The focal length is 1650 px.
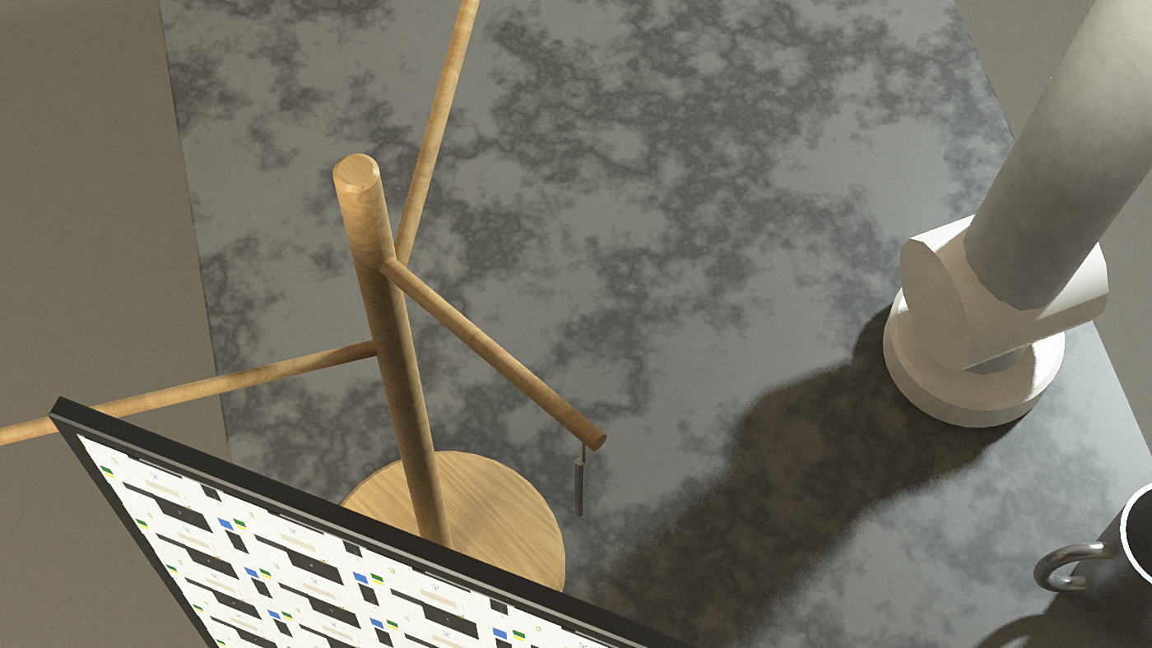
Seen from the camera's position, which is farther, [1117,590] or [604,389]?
[604,389]

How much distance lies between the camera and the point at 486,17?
1.231 metres

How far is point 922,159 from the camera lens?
117.3 cm

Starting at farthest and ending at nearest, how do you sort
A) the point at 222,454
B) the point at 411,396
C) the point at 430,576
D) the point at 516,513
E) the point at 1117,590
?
1. the point at 222,454
2. the point at 516,513
3. the point at 1117,590
4. the point at 411,396
5. the point at 430,576

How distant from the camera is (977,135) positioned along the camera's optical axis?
3.882 ft

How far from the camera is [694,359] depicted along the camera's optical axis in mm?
1101

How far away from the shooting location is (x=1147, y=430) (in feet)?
6.317

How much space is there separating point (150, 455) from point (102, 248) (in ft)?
5.071

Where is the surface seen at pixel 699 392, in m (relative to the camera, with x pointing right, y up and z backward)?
(0.082, -0.045, -1.090)

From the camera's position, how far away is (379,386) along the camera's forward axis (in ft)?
3.583

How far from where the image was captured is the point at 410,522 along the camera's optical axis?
103.3 cm

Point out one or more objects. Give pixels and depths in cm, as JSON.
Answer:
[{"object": "mug", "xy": [1111, 576], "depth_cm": 95.8}]

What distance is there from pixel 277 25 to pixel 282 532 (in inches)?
28.46

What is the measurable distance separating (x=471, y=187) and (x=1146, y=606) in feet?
1.715

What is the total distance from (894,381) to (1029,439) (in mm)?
94

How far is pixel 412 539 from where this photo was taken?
548mm

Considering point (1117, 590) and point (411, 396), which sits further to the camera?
point (1117, 590)

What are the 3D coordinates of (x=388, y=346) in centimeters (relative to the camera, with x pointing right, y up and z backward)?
(-8.3, -1.0, -73.5)
